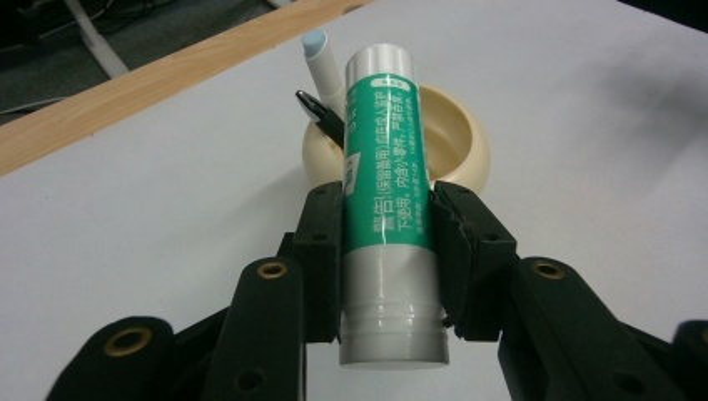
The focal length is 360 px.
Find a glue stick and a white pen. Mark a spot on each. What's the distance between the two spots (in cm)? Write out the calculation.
Glue stick: pixel (394, 338), depth ≈ 7.7 cm
White pen: pixel (316, 40), depth ≈ 15.6 cm
Difference across the image ≈ 10.1 cm
Depth difference = 15.6 - 7.7 = 7.9 cm
Total distance = sqrt(difference across the image^2 + depth difference^2) = sqrt(10.1^2 + 7.9^2) = 12.8 cm
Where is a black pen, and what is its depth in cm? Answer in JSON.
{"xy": [328, 121], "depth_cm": 17.9}
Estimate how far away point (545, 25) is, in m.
0.439
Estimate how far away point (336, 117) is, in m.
0.182
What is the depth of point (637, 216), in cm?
28.2
